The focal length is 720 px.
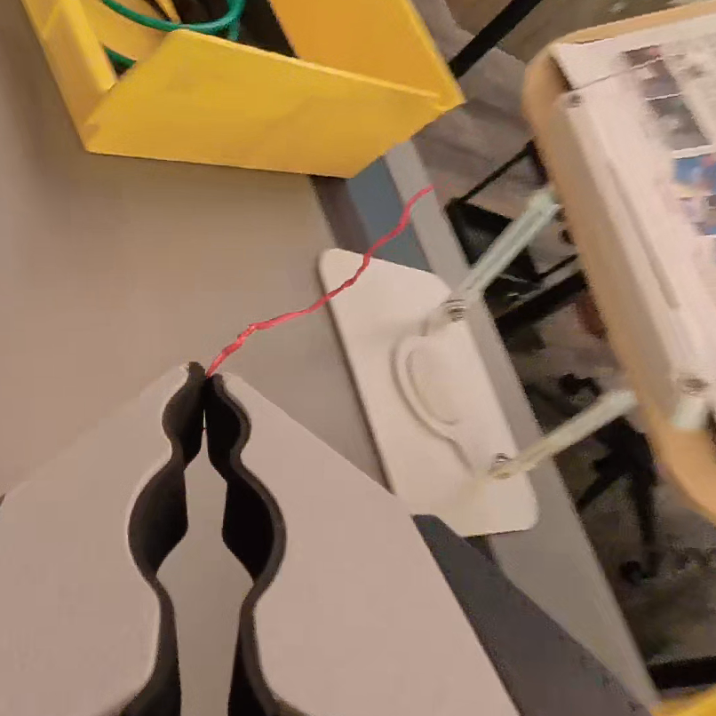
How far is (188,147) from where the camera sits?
46.8 cm

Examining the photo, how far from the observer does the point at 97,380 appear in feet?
1.138

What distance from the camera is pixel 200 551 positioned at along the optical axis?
0.342m

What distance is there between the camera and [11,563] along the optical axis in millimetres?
76
